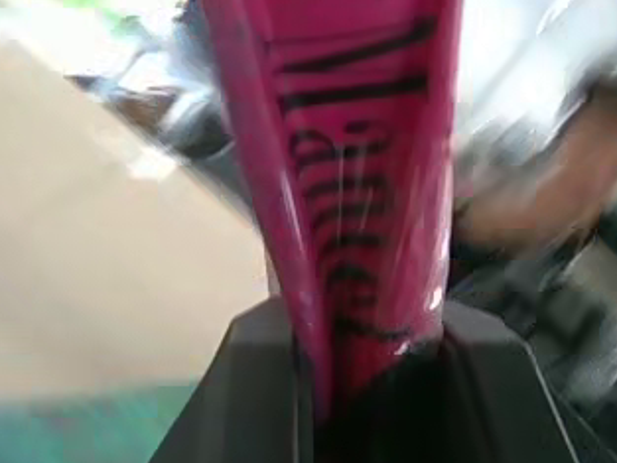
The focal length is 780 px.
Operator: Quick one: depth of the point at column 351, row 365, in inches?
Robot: 3 in
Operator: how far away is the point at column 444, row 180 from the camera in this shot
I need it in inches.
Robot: 3 in
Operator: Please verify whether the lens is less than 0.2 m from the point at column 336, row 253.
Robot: yes
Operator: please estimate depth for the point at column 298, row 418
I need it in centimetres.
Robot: 7 cm
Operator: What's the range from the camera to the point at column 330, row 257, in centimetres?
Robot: 7 cm
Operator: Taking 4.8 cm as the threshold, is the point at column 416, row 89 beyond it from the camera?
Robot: yes
